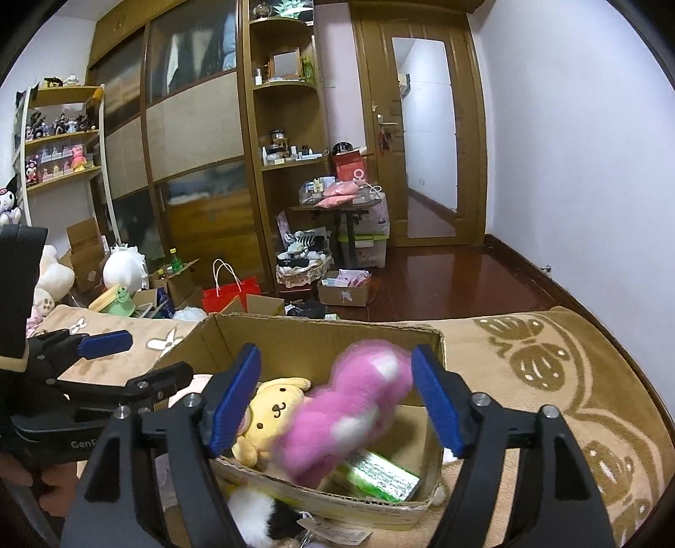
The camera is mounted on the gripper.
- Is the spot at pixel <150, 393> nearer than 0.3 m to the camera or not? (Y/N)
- Y
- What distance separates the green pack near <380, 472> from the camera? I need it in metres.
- 0.144 m
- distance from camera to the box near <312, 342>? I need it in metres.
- 0.248 m
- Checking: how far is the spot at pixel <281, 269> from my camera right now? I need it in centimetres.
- 127.3 cm
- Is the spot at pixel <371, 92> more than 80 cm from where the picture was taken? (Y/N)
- Y
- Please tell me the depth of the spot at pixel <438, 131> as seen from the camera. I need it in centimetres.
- 157.1 cm
